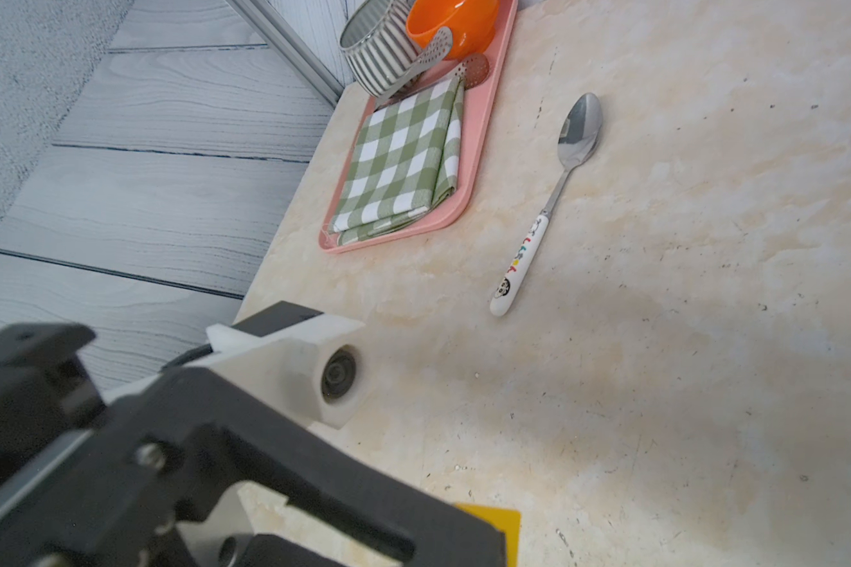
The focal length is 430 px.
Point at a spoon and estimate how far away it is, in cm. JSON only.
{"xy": [580, 130], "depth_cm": 33.6}
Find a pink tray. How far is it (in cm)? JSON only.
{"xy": [477, 101], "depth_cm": 44.1}
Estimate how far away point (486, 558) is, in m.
0.073
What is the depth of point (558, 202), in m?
0.340
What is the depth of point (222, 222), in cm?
62.0
